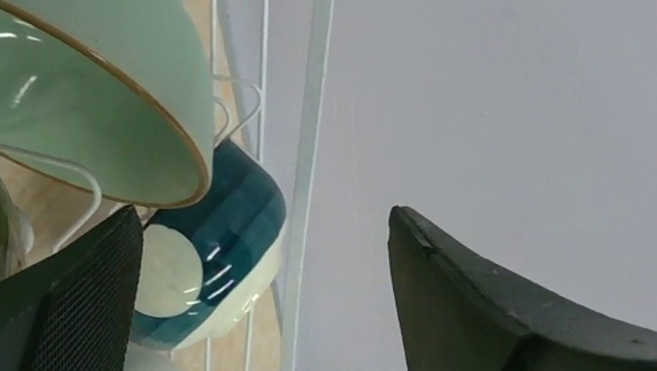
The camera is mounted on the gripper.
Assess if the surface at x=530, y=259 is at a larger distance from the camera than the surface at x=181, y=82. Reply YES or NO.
YES
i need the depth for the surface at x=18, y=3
roughly 11.8 centimeters
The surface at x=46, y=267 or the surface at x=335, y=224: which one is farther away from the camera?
the surface at x=335, y=224
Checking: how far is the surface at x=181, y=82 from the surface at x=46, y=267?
roughly 6.8 centimeters
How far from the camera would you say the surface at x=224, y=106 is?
roughly 45.1 centimeters
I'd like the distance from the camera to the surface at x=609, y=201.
roughly 42.6 centimeters
